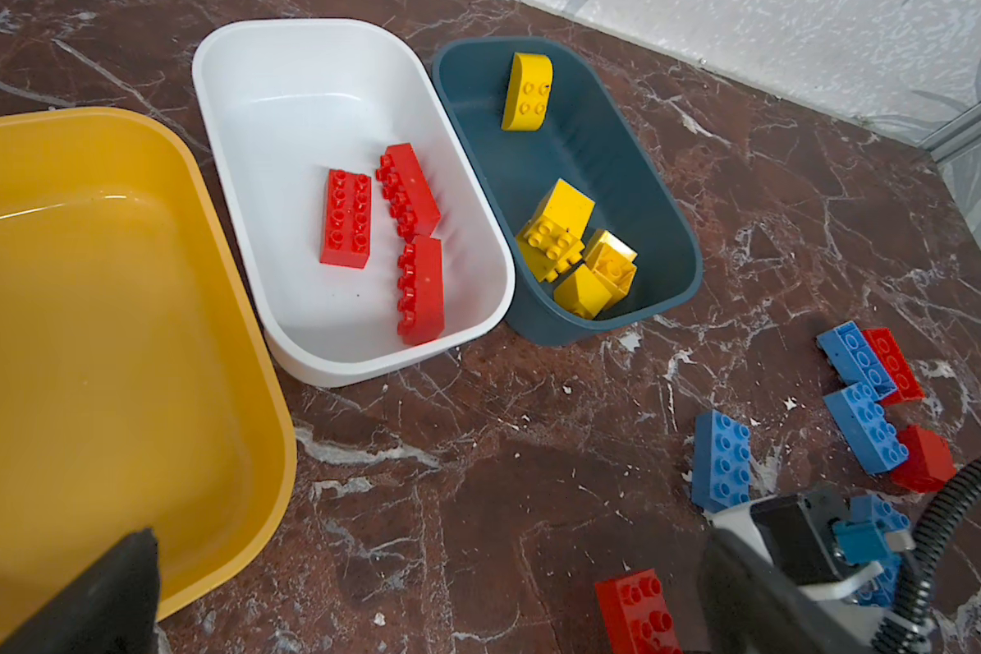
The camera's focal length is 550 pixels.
### Is the direct distance between the white tub located at (313, 93) and the gripper's fingertips over 90 centimeters?
no

### hey, in this photo is the white tub located at (313, 93) on the left or right side of the yellow tub located at (44, 387)?
right

### Image-space vertical direction needed to move the white tub located at (313, 93) onto the yellow tub located at (44, 387): up or down?
down

### is the yellow tub located at (44, 387) farther from the camera than the white tub located at (313, 93) or closer? one word please
closer

